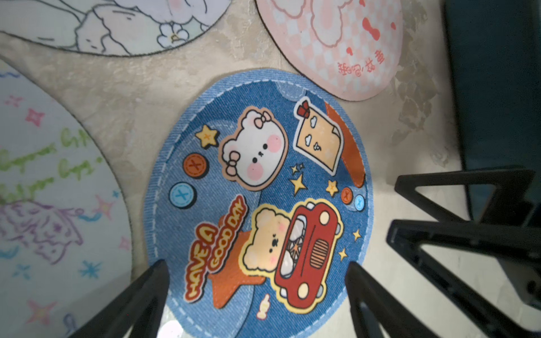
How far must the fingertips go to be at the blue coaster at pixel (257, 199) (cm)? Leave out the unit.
4
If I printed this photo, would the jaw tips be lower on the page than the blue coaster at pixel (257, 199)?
yes
